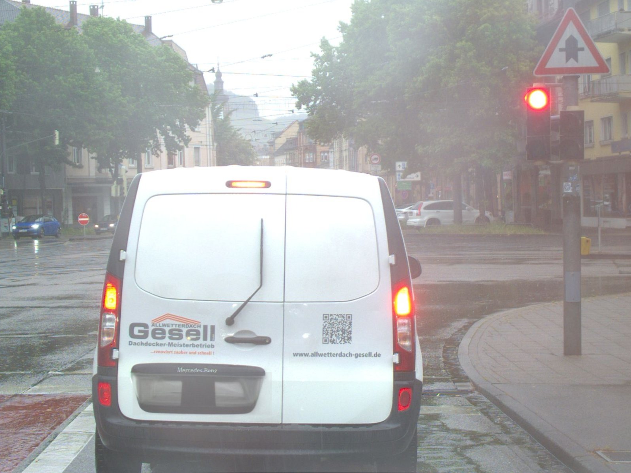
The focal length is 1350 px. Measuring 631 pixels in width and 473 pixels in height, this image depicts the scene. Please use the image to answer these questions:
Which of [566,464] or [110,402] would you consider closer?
[110,402]

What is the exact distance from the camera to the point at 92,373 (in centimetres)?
684

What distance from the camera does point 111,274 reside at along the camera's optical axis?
22.6 ft

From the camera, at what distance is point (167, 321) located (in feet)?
22.5

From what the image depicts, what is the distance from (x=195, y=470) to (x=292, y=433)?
52 centimetres

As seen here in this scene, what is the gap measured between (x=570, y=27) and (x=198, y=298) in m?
8.80

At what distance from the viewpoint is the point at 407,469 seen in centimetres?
679

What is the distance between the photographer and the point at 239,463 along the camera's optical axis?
6.76 meters

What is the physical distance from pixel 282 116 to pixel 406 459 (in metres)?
1.81

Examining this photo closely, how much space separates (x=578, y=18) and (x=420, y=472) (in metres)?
8.90

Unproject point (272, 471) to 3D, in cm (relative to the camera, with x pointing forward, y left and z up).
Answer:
(679, 22, -117)

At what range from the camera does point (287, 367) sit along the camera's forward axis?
6811 mm

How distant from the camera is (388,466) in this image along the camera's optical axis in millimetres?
7283

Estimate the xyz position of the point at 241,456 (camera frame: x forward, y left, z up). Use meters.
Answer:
(6.78, 0.37, -1.09)

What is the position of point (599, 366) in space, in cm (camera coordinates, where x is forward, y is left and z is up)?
(1406, -294, -135)

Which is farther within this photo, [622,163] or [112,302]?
[622,163]

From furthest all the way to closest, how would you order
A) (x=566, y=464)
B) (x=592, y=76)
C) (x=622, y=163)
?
(x=592, y=76), (x=622, y=163), (x=566, y=464)

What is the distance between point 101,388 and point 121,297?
48 cm

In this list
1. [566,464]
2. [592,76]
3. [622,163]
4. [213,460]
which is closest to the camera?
[213,460]

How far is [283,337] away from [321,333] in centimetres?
19

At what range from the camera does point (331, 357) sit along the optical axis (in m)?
6.85

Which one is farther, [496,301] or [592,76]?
[592,76]

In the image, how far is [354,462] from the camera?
6790 millimetres
